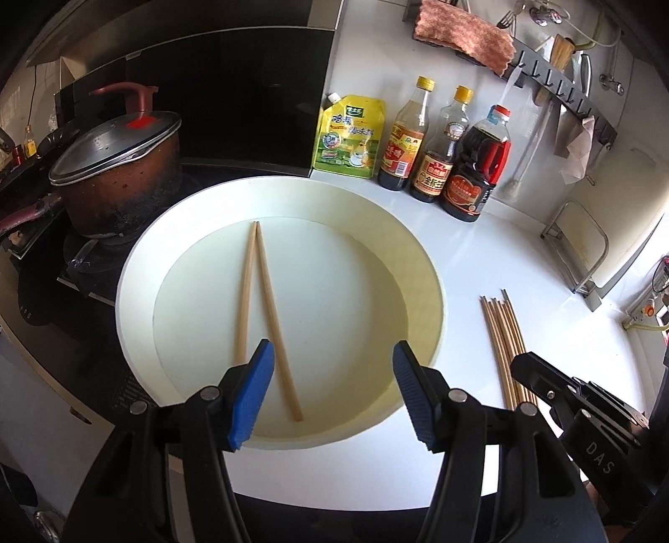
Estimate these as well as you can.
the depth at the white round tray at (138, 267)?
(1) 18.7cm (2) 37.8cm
1
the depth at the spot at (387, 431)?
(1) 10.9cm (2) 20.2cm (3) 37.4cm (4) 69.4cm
2
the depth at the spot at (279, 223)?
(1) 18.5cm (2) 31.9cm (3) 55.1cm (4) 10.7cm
2
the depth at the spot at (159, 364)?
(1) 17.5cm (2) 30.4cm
1
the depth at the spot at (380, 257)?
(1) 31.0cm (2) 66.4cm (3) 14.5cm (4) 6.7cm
1
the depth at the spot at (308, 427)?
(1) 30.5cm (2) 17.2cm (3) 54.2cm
2
